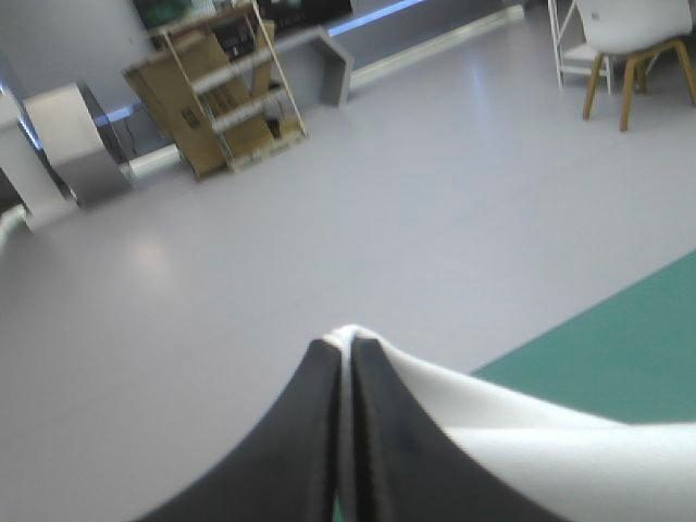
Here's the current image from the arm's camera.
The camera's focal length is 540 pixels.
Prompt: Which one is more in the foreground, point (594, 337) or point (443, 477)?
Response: That would be point (443, 477).

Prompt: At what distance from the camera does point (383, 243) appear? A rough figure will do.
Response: Looks like 250 cm.

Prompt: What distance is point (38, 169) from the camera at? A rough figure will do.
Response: Its depth is about 427 cm.

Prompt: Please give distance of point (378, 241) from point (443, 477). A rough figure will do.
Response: roughly 246 cm

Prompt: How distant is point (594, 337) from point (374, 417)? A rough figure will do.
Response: I'd say 73 cm.

